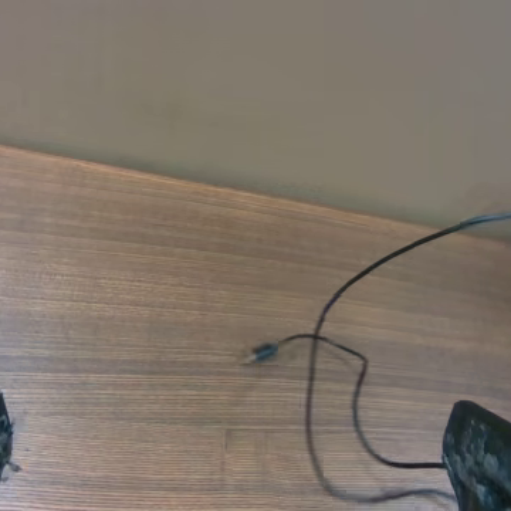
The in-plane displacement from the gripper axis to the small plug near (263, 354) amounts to 3 centimetres right and 21 centimetres down.
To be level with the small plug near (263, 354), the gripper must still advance 29 centimetres.
